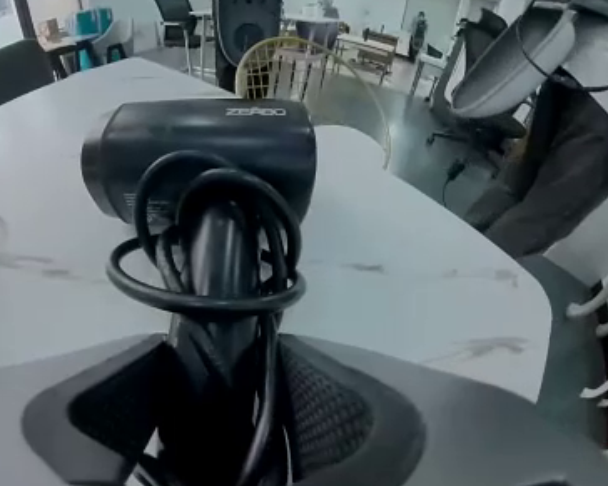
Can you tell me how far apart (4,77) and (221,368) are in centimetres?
138.1

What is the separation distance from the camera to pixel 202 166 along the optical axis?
0.104 m

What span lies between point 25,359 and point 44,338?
0.058 feet

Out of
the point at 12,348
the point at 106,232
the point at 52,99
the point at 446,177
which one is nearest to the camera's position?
the point at 12,348

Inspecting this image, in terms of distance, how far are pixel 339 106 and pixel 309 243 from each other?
2591 mm

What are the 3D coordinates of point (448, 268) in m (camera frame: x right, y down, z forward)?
(0.110, 0.020, 0.193)

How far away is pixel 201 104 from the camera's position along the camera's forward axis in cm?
11.1

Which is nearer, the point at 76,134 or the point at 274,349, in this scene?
the point at 274,349

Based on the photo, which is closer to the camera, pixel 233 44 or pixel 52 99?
pixel 52 99

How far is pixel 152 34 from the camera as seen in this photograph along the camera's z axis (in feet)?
10.598

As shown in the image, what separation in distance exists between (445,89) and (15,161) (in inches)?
125.80

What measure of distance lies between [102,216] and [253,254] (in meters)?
0.135

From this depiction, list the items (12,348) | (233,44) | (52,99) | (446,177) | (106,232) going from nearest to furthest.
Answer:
(12,348)
(106,232)
(52,99)
(233,44)
(446,177)

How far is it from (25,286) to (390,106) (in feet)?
10.266

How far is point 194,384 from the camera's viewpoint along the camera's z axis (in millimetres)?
84

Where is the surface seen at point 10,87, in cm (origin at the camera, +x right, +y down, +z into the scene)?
(-118.5, -64.7, 46.7)

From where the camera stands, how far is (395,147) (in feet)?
6.455

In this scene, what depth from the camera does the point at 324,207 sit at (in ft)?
0.663

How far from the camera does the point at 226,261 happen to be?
0.101 m

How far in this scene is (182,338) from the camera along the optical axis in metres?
0.085

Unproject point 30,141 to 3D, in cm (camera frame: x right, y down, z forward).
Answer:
(-32.5, -12.0, 17.5)

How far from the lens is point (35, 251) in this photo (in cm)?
11.6

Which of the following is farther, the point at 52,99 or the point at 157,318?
the point at 52,99
